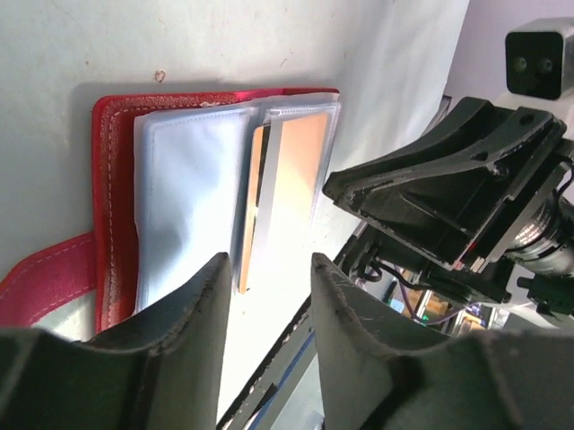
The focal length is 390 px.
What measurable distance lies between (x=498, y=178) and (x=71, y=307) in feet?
0.727

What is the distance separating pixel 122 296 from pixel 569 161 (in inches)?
9.16

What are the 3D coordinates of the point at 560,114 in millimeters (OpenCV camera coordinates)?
(162, -60, 232)

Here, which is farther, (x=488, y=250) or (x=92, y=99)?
(x=488, y=250)

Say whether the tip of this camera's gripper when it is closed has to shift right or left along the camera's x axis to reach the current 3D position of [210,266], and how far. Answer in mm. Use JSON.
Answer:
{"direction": "left", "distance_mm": 18}

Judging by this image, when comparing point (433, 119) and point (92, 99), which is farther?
point (433, 119)

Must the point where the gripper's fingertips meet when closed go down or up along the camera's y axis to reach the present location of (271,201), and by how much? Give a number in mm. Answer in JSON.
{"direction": "up", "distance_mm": 25}

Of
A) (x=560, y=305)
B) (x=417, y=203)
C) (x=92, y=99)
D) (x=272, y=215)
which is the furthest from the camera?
(x=560, y=305)

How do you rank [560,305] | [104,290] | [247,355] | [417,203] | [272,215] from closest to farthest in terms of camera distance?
[104,290], [272,215], [417,203], [247,355], [560,305]

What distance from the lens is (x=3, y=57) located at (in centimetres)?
7.9

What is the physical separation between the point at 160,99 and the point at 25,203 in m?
0.049

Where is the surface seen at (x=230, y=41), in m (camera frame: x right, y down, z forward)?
(-0.021, -0.063, 0.140)

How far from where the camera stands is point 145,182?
115mm

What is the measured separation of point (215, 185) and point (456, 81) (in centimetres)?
62.1

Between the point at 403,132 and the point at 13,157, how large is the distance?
1.368 ft

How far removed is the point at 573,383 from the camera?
3.1 centimetres

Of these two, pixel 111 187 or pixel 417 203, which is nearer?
pixel 111 187

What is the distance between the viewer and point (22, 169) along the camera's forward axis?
0.300 feet

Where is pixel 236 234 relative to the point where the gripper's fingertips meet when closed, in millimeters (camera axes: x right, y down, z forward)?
(-16, -10, 26)

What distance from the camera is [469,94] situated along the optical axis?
2.129ft

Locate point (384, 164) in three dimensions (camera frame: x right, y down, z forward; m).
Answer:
(0.058, -0.030, 0.234)

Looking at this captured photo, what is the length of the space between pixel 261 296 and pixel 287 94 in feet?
0.433

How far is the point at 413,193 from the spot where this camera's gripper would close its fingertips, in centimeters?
11.1

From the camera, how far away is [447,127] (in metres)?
0.250

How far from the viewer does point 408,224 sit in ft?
0.750

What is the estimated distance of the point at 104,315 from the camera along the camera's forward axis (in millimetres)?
127

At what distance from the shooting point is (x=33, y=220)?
9.8cm
